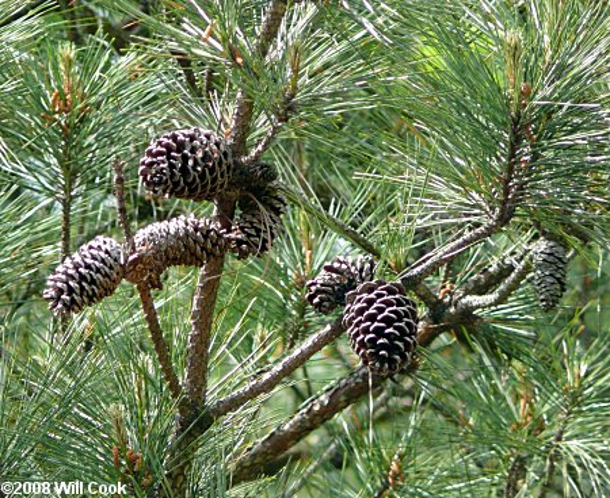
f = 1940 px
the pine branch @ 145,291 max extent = 0.6 feet
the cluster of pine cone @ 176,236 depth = 4.5 feet
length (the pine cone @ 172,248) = 0.2 feet
